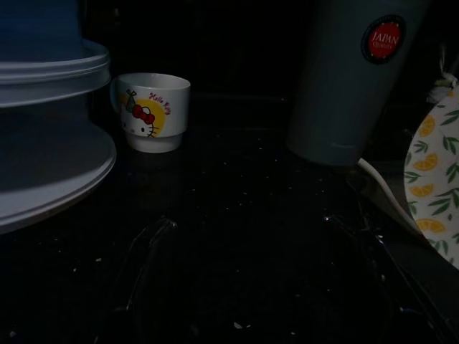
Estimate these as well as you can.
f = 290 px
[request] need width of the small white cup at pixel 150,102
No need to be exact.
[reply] About 8 centimeters, judging by the image.
